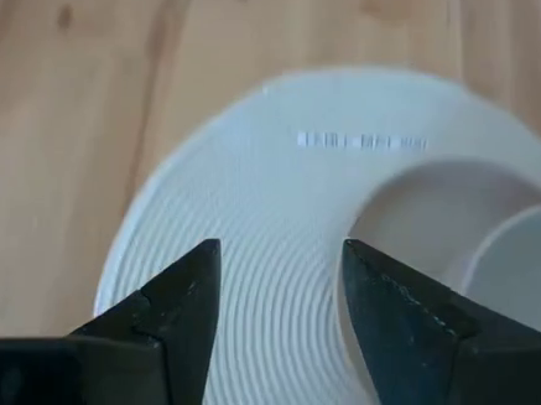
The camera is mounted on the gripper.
**How much farther forward along the tool axis is the large round white plate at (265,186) than the fingertips? Give it in meters.**
about 0.149 m

